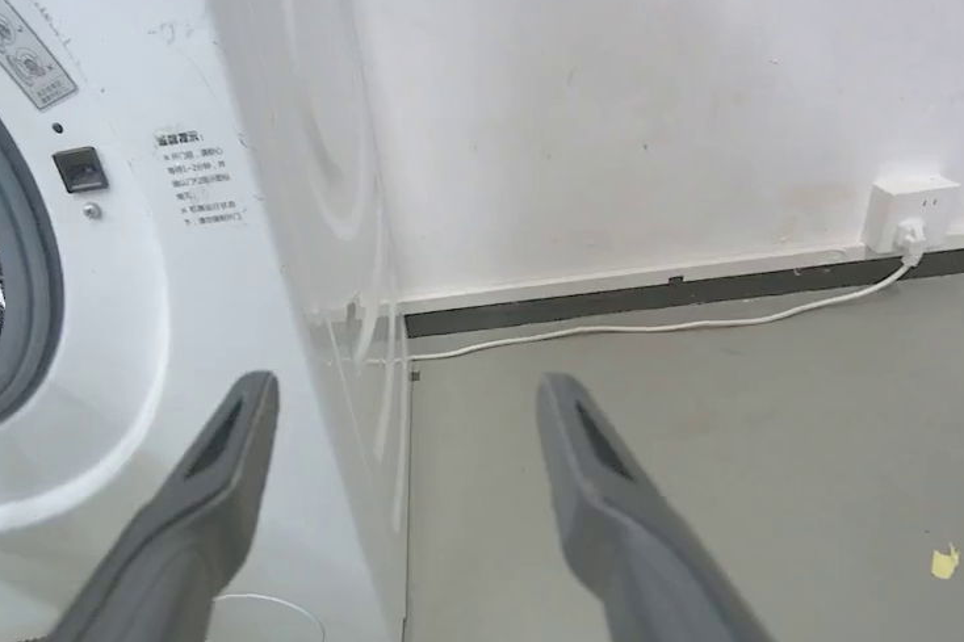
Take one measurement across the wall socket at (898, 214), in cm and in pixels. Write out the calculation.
True span ≈ 10.5 cm
Edges: (867, 214), (951, 214)
Apparent span = 951 - 867 = 84 px
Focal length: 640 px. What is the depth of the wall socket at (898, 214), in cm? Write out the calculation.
Distance = focal length * true span / apparent span = 640 * 10.5 / 84 = 80.0 cm
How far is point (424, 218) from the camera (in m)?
0.900
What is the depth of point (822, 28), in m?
0.735
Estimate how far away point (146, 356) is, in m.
0.394
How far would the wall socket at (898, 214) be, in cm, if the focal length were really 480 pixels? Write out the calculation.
Distance = focal length * true span / apparent span = 480 * 10.5 / 84 = 60.0 cm
